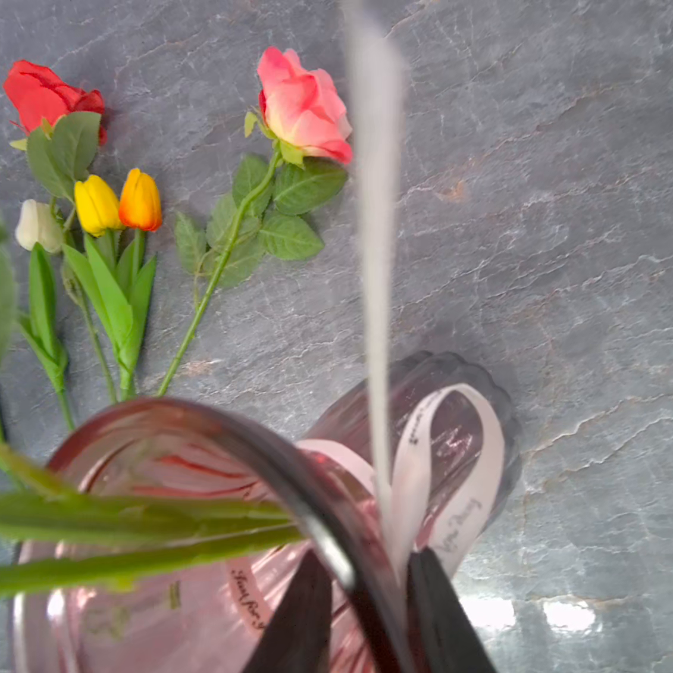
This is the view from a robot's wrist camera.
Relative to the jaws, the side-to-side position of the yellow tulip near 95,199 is 22.7cm to the left.
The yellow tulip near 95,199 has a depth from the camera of 33.0cm.
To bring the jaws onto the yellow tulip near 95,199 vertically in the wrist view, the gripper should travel 4.2cm up.
